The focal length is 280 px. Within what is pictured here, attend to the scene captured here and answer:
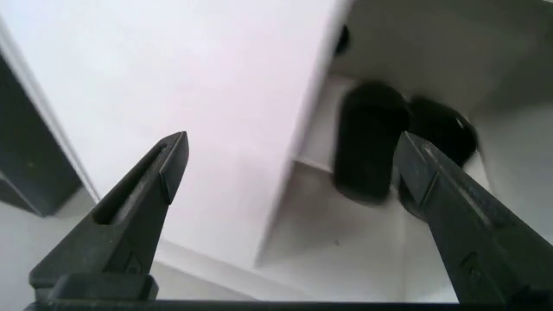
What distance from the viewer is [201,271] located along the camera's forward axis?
1.237 ft

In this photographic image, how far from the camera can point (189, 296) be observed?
1.220ft

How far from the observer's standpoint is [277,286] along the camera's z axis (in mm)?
378

